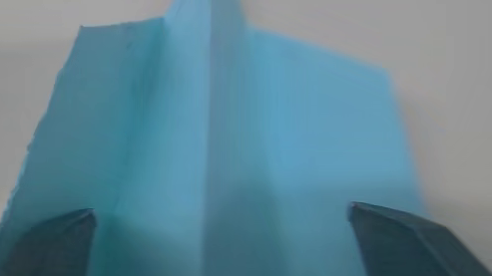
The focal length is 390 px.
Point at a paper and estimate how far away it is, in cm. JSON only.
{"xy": [277, 120], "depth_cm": 12.4}
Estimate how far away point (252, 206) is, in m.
0.103
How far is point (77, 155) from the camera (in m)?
0.095
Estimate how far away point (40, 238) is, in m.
0.074
